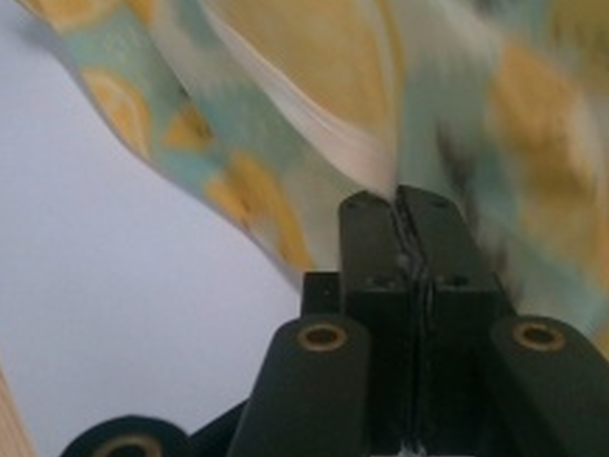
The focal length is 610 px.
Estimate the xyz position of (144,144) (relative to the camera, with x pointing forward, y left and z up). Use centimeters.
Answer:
(18.1, 4.7, 2.5)

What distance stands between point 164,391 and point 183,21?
10.1 centimetres

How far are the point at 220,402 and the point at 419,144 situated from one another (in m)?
0.072

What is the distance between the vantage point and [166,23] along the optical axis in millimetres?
179

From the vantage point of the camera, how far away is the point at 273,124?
0.492 ft

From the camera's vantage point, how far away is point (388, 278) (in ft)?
0.266

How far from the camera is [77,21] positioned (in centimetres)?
19.8

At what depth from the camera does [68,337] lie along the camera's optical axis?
0.160 m

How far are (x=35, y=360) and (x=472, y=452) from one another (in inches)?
4.77

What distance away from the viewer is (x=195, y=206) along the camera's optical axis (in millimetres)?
169

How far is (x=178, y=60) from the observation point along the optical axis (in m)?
0.176

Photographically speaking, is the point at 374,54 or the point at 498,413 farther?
the point at 374,54

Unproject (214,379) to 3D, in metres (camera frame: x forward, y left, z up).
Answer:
(0.143, 0.020, -0.035)

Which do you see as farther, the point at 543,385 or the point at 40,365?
the point at 40,365

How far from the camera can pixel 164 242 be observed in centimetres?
16.6

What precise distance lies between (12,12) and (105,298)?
0.141 meters

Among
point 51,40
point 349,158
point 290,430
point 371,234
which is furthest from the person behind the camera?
point 51,40

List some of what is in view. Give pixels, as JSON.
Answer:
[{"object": "bag", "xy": [590, 79]}]
